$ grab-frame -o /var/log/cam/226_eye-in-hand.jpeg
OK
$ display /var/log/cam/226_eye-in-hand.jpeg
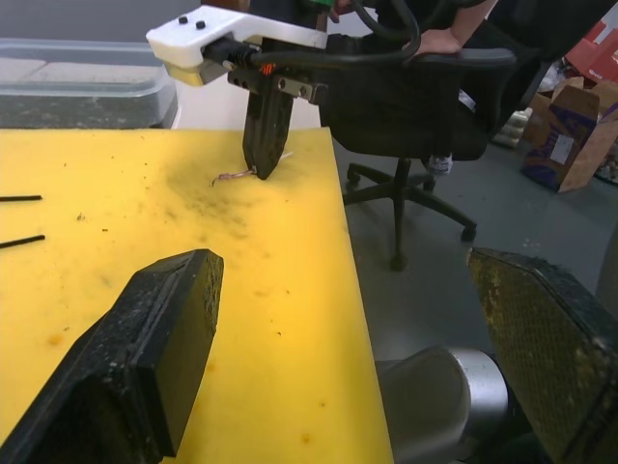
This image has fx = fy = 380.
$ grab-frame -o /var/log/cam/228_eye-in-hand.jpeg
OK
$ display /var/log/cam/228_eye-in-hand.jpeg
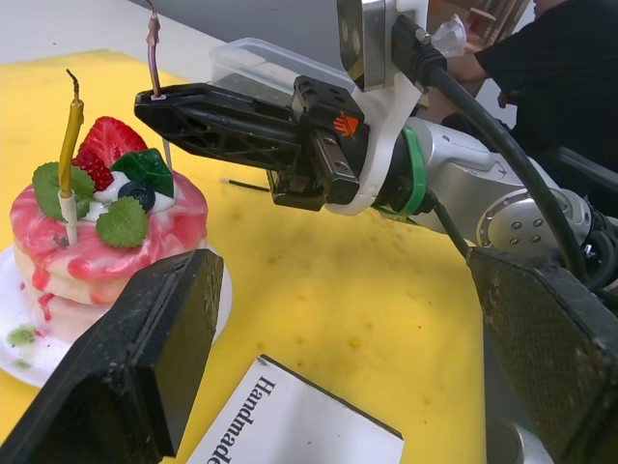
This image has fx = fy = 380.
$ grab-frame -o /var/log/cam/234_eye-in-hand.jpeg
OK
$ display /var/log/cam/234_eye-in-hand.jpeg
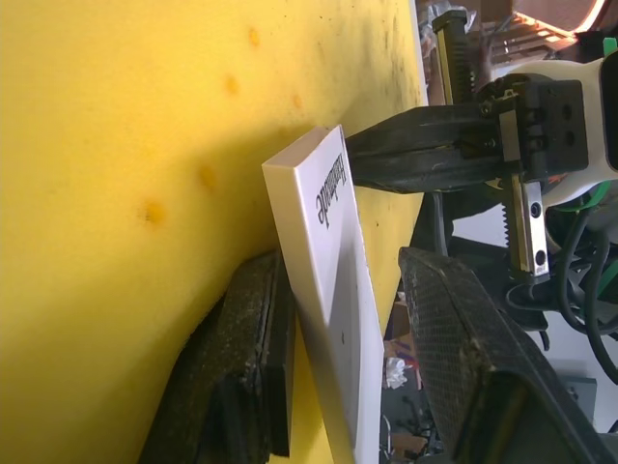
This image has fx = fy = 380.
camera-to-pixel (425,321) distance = 7.9 cm.
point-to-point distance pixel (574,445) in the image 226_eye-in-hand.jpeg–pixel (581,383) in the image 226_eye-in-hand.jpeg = 1.1 cm.
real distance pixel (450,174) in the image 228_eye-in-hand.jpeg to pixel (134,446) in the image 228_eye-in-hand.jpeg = 20.8 cm.
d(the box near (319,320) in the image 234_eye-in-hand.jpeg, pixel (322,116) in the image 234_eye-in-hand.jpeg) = 7.9 cm.
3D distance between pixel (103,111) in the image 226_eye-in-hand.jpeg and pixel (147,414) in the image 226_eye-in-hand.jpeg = 33.4 cm.
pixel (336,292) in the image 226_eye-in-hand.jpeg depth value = 20.7 cm.
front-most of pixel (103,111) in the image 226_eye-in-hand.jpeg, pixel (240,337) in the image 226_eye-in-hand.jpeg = Pixel (240,337) in the image 226_eye-in-hand.jpeg.
